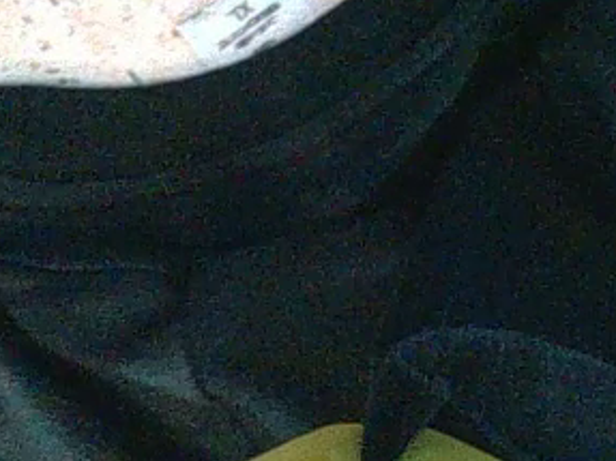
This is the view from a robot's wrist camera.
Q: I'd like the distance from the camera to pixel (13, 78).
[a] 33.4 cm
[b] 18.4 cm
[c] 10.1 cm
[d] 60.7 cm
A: [b] 18.4 cm
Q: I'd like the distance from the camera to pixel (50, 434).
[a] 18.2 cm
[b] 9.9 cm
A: [a] 18.2 cm
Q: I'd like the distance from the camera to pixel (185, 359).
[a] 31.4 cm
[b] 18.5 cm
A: [b] 18.5 cm
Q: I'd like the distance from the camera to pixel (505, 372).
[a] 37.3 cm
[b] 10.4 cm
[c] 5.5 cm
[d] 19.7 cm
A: [b] 10.4 cm
